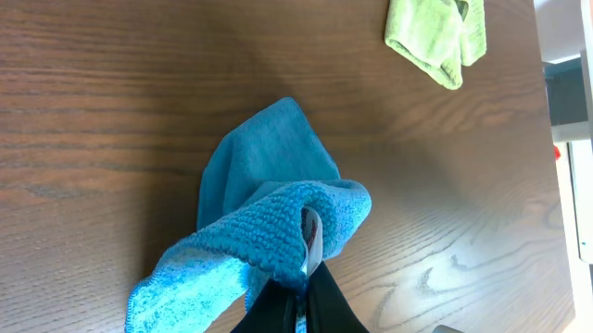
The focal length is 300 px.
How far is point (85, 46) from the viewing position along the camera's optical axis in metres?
0.221

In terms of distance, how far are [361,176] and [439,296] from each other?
0.716ft

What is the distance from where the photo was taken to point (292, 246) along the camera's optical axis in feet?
0.261

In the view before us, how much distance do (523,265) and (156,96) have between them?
2.131 feet

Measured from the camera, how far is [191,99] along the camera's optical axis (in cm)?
25.8

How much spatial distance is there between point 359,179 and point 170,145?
0.208m

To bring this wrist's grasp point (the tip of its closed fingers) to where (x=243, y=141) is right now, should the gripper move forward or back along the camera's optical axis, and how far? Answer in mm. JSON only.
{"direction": "forward", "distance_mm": 171}

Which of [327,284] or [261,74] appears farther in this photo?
[261,74]

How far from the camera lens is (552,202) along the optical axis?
61.7 centimetres

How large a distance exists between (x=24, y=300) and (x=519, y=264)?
2.212 ft

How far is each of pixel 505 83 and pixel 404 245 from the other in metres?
0.380

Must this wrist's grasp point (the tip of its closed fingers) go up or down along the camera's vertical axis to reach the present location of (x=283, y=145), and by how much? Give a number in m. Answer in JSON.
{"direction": "up", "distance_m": 0.054}

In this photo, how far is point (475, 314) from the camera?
45.9cm

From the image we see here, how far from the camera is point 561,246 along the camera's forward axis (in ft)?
2.069

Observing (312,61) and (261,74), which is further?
(312,61)

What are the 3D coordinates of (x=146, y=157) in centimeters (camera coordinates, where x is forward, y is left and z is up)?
(23.9, 12.1, 0.8)

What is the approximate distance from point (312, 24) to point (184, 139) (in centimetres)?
18.8

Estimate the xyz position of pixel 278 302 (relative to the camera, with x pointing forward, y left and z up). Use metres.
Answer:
(0.065, 0.005, -0.030)

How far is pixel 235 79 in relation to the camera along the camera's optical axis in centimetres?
28.0

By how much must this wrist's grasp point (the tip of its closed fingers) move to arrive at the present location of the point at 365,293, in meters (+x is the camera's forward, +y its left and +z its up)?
(0.252, -0.078, -0.113)

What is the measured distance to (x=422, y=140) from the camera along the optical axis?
1.351 feet

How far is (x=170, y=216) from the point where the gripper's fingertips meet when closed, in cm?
18.3

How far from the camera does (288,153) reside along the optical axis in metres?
0.289

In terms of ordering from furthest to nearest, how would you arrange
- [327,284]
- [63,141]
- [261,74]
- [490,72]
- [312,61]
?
[490,72] > [312,61] > [261,74] > [63,141] > [327,284]

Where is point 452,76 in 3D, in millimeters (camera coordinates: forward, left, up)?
(426, -218, 130)

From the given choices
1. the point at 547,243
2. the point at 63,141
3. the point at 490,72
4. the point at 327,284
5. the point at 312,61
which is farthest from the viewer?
the point at 547,243

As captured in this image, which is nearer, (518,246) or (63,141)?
(63,141)
